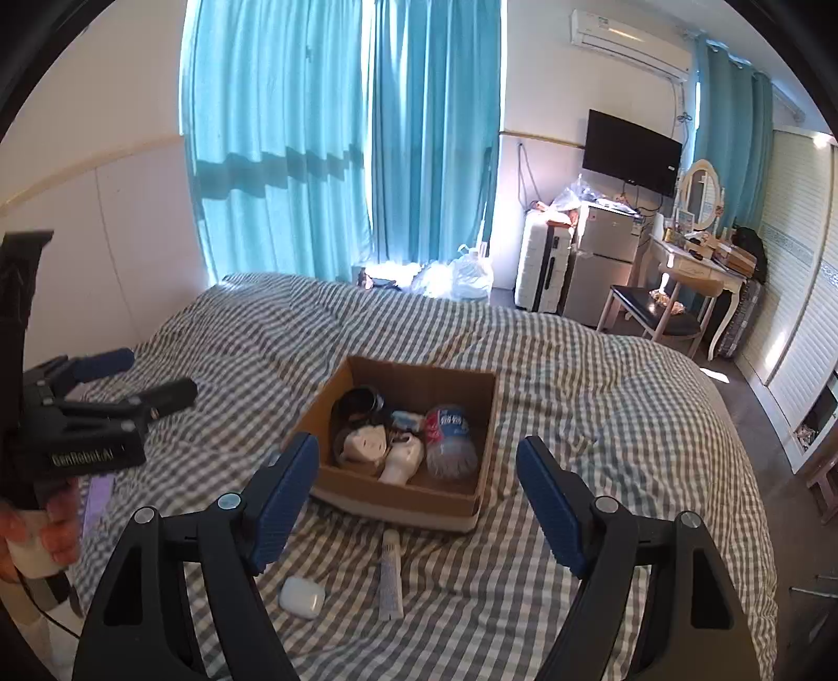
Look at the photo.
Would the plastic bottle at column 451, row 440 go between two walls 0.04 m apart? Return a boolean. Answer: false
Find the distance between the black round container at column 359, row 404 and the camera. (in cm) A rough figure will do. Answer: 42 cm from the camera.
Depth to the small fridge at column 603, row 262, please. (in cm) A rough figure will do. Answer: Estimated at 169 cm.
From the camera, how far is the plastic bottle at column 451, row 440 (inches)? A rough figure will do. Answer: Maybe 15 in.
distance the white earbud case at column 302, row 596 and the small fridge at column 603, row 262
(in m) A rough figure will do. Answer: 2.07 m
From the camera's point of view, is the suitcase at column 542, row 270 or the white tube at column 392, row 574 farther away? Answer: The suitcase sits farther back.
